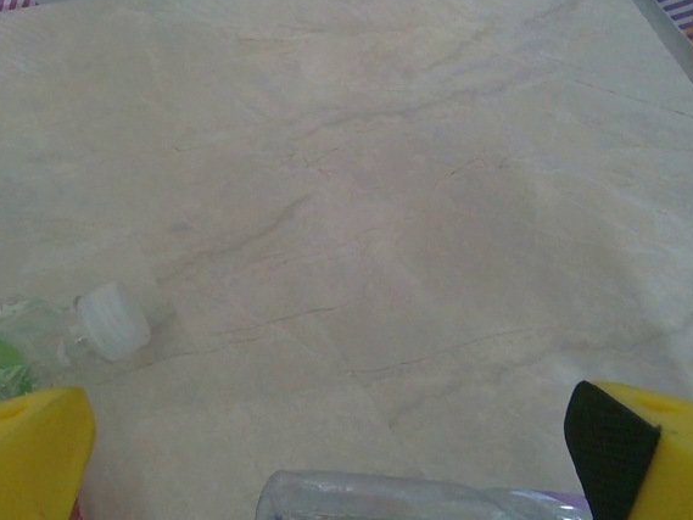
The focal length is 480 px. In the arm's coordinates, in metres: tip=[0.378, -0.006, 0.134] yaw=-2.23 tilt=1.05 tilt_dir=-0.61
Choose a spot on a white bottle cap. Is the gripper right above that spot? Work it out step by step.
White bottle cap: pixel (112, 319)
Spot straight below the gripper: (351, 469)
Error right in the picture ≈ -0.098 m
Error up in the picture ≈ 0.058 m
Picture right, in the arm's axes = (cos(yaw), sin(yaw)) = (cos(-2.23), sin(-2.23)) = (-0.612, -0.790)
Picture up, in the arm's axes = (-sin(yaw), cos(yaw)) = (0.790, -0.612)
Move = error right × picture right + error up × picture up = -0.098 × (-0.612, -0.790) + 0.058 × (0.790, -0.612) = (0.106, 0.042) m
New position = tip + move = (0.378, -0.006) + (0.106, 0.042) = (0.484, 0.036) m
Length of the move = √(0.106² + 0.042²) = 0.114 m
Lined up (within 0.02 m)? 0.114 ≥ 0.02, so no
